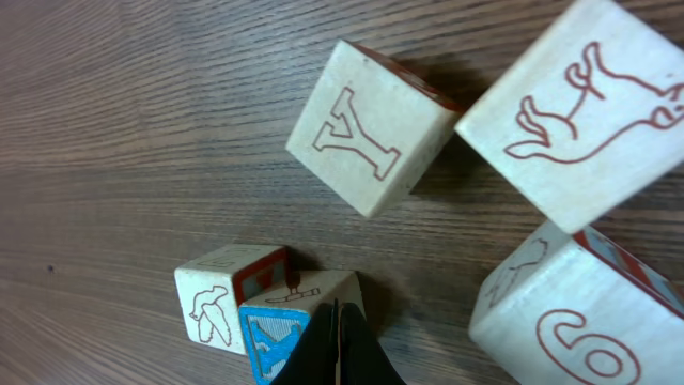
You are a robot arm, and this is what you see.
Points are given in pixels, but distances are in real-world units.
> Can you measure the spot at [465, 270] to the spot at [201, 304]?
89 millimetres
> Can you measure the spot at [550, 252] to the spot at [238, 58]?
119 millimetres
> Can you measure the spot at [397, 185] to the spot at [145, 265]?
169 millimetres
> What distance is the spot at [238, 58] from the camera at?
130 millimetres
> How far from the camera would you say the spot at [201, 304] is?
121 millimetres
> Find which of the spot at [145, 265] and the spot at [550, 252] lies farther from the camera.
the spot at [145, 265]
> How far off is the spot at [397, 185] from whoever took this picture?
79 millimetres
> Is the gap between the camera and the spot at [413, 172] smaller than 100 millimetres?
yep
